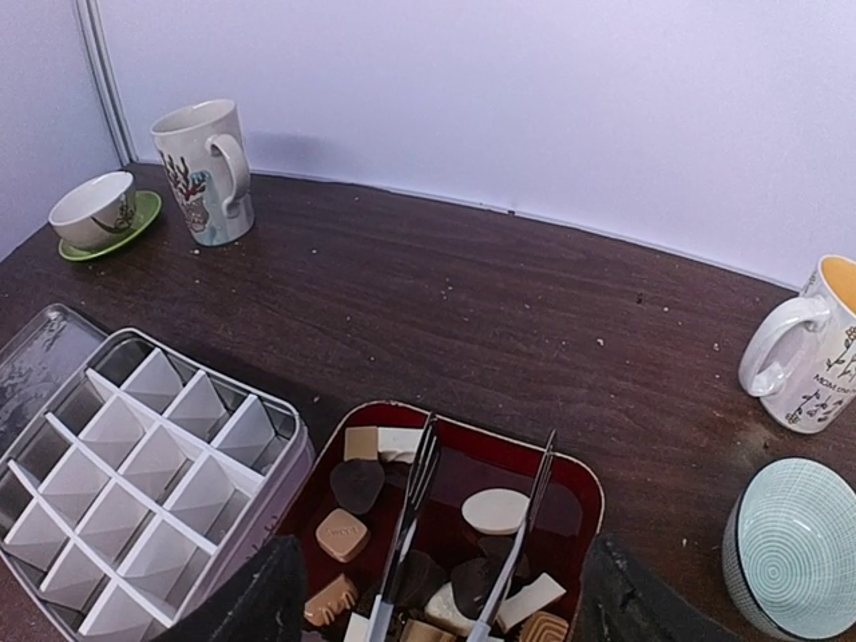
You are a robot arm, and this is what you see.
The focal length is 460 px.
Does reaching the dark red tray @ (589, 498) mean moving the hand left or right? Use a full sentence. The dark red tray @ (589, 498) is positioned to the gripper's right.
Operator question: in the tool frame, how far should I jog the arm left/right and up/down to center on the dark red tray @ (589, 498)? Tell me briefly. Go 9.0cm to the right and 11.0cm down.
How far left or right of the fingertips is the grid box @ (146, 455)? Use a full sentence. Seen from the wrist camera, the grid box @ (146, 455) is offset from the fingertips by 17.2cm to the left.
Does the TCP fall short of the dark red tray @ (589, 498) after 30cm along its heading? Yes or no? no
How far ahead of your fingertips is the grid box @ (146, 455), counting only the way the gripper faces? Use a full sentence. Looking down the gripper's axis, the fingertips are behind the grid box @ (146, 455) by 10.8cm.
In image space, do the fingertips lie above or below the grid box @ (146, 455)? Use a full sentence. In the picture, the fingertips are below the grid box @ (146, 455).
